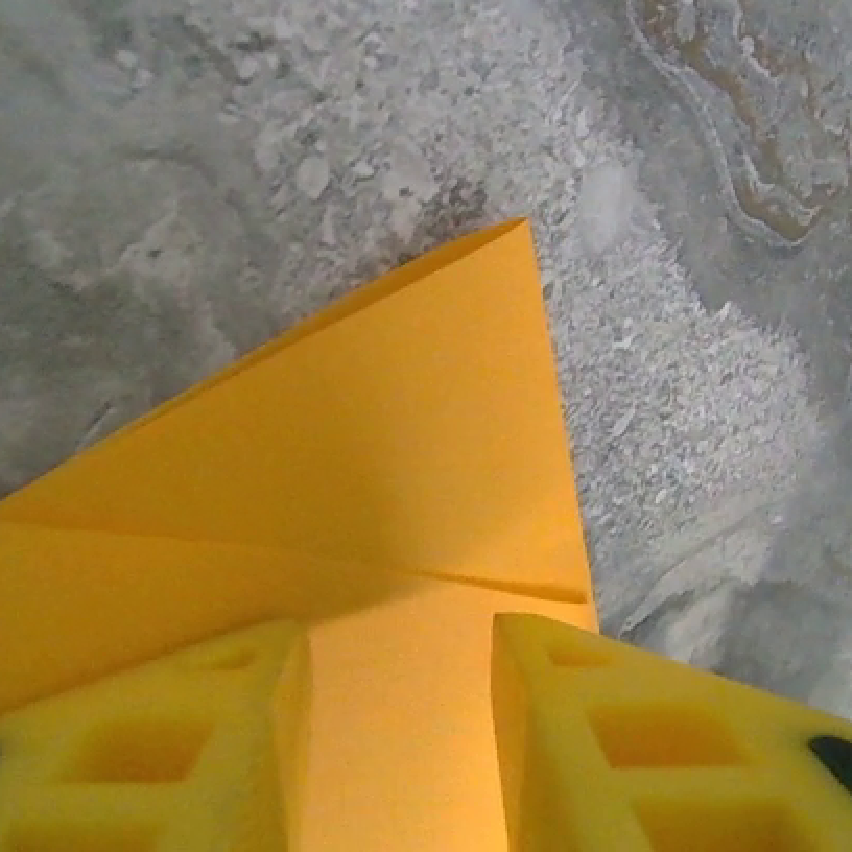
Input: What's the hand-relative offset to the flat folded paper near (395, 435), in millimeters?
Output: 0 left, 23 up, 12 forward
